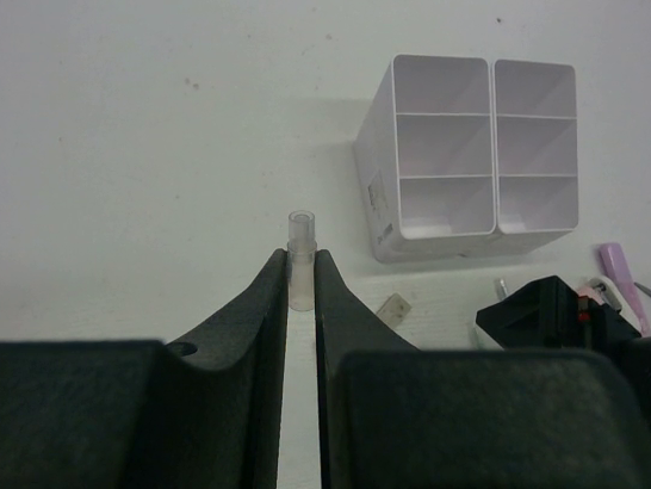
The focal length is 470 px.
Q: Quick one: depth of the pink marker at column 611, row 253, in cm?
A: about 50.4 cm
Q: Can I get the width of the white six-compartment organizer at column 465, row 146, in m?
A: about 0.212 m
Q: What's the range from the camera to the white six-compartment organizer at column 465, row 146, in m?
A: about 0.449 m
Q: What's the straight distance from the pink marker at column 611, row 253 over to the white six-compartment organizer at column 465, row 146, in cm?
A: about 21.6 cm
